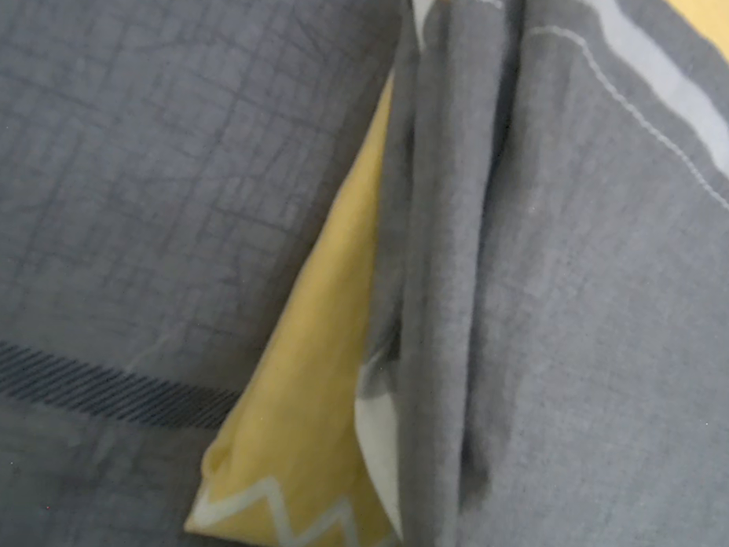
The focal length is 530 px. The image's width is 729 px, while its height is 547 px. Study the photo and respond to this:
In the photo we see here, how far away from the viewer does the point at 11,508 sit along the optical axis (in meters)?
0.09

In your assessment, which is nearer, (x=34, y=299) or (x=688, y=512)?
(x=34, y=299)

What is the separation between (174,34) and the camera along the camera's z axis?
10.0 centimetres

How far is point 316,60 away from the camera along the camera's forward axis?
4.25 inches

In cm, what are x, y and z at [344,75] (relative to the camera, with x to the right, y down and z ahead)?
(-0.3, -3.8, 11.0)

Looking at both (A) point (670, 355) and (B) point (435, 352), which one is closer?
(B) point (435, 352)

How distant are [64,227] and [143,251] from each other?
12 millimetres

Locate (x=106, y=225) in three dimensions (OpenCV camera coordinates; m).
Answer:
(-0.043, -0.008, 0.097)

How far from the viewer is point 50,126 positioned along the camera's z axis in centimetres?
9.5

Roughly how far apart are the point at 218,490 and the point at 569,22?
104mm

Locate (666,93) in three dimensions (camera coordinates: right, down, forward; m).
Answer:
(0.066, -0.037, 0.107)

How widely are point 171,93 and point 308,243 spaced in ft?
0.11

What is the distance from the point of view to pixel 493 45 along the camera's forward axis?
0.10 metres

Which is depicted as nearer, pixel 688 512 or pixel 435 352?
pixel 435 352

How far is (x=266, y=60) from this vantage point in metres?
0.10

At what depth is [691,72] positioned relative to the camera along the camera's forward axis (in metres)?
0.11

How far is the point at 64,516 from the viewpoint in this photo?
94 millimetres

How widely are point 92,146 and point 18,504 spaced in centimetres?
5.6

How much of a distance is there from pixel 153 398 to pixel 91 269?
0.076ft

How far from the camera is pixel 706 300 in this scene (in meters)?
0.12

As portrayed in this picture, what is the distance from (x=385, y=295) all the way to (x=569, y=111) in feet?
0.16
